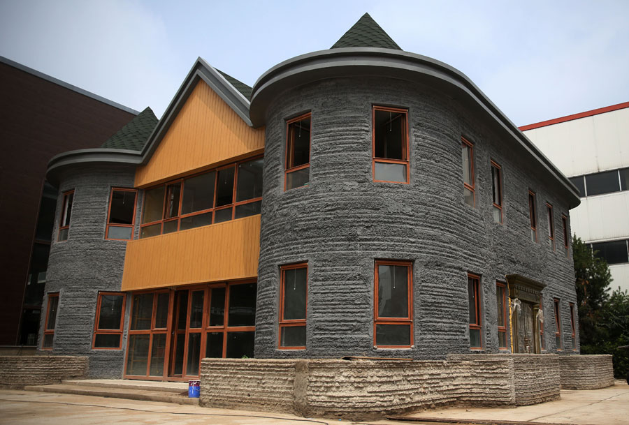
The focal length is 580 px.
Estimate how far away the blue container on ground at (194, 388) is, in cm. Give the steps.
Endpoints: (194, 379), (194, 397)
True size: about 38.0 cm
Apparent size = 397 - 379 = 18 px
Depth = focal length * true size / apparent size = 580 * 38.0 / 18 = 1224.4 cm
